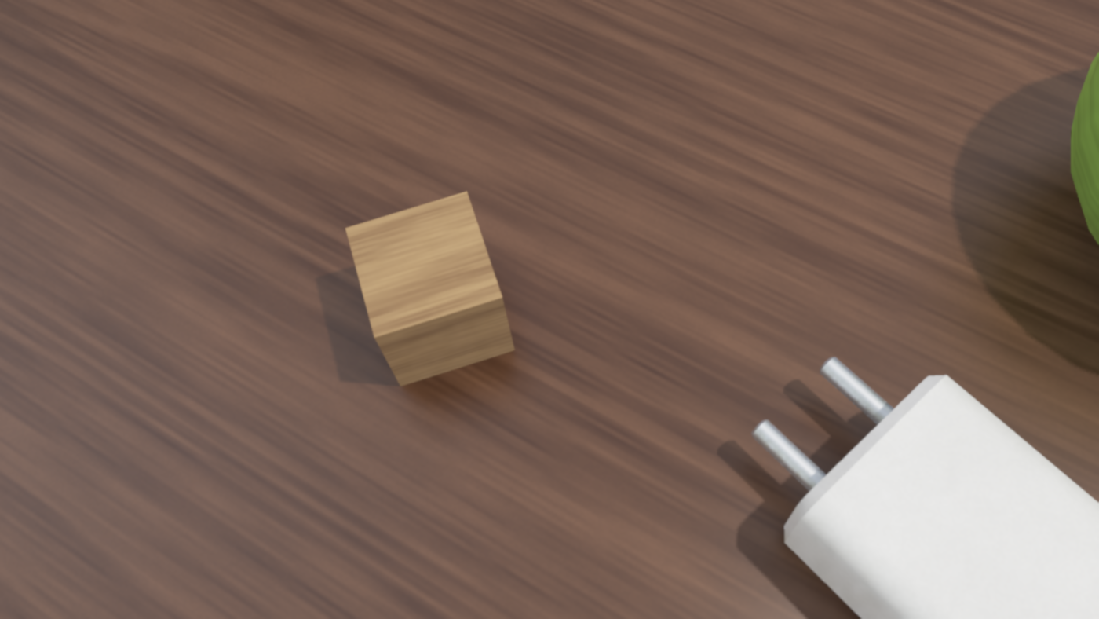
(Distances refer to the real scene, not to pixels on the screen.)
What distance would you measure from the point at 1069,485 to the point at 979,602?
0.088 ft

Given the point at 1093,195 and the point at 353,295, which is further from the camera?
the point at 353,295

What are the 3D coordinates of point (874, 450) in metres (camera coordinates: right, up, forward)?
(0.057, -0.024, 0.172)

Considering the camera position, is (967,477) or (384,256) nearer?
(967,477)

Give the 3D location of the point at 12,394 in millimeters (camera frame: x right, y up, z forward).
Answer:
(-117, -19, 216)

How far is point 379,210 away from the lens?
23.0 centimetres

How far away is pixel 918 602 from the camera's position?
0.162 m

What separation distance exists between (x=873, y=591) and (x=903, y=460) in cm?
2.3

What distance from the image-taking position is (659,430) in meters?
0.203

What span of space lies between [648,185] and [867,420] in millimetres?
72

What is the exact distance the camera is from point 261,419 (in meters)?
0.210

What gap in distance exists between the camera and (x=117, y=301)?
224 millimetres

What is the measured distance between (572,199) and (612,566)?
0.275 feet

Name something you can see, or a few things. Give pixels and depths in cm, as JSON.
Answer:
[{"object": "cube", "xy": [430, 289], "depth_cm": 19.2}]

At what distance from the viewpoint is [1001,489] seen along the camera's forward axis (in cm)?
16.8

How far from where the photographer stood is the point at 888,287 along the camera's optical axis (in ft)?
0.702

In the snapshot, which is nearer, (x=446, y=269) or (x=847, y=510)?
(x=847, y=510)

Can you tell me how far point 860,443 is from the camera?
175mm
